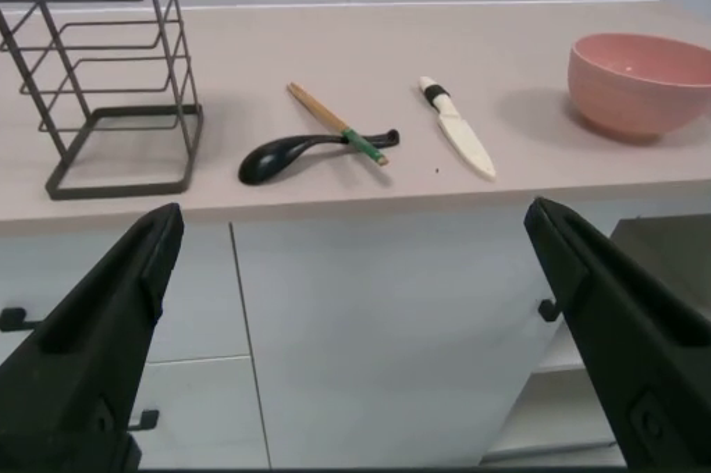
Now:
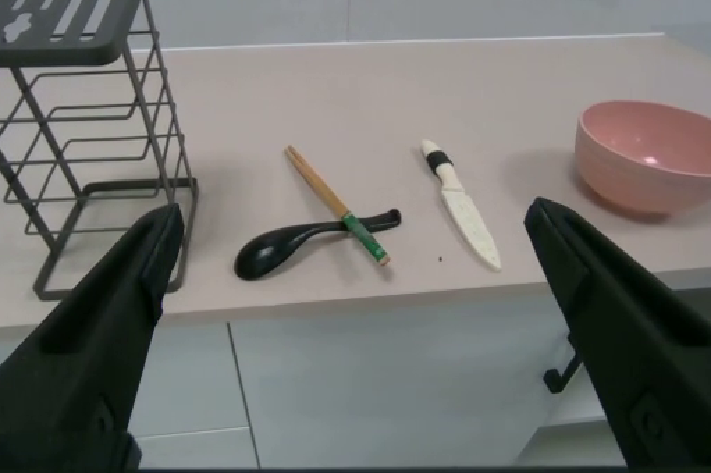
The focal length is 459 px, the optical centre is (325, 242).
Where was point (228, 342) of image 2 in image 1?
[231, 249]
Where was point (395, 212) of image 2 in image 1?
[394, 132]
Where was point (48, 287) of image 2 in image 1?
[59, 187]
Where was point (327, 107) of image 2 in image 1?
[329, 54]
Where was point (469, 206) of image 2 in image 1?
[465, 128]
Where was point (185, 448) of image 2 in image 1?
[188, 377]
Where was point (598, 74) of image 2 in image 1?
[595, 31]
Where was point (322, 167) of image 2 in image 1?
[323, 99]
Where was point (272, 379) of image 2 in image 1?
[273, 295]
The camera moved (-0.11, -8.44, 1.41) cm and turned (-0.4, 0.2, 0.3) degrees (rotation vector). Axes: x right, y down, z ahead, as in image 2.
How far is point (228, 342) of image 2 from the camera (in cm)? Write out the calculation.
Match in image 1: (231, 249)
Lens distortion: small
With the camera's turn undone = (231, 249) rotated by (0.4, -0.2, -0.3) degrees = (229, 246)
Shift in y = 246 - 342 = -96 px
Pixels from centre = 246 - 242 = 4 px
Depth = (focal length * move down - pixels from centre * move ahead) / shift = (459 * (-8.44) - 4 * 1.41) / (-96) = (-3873.96 - 5.64) / (-96) = -3879.6 / (-96) = 40.4 cm
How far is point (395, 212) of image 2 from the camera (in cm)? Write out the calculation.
Match in image 1: (394, 132)
Lens distortion: small
With the camera's turn undone = (394, 132) rotated by (0.4, -0.2, -0.3) degrees = (392, 128)
Shift in y = 128 - 212 = -84 px
Pixels from centre = 128 - 242 = -114 px
Depth = (focal length * move down - pixels from centre * move ahead) / shift = (459 * (-8.44) - (-114) * 1.41) / (-84) = (-3873.96 - (-160.74)) / (-84) = -3713.22 / (-84) = 44.2 cm
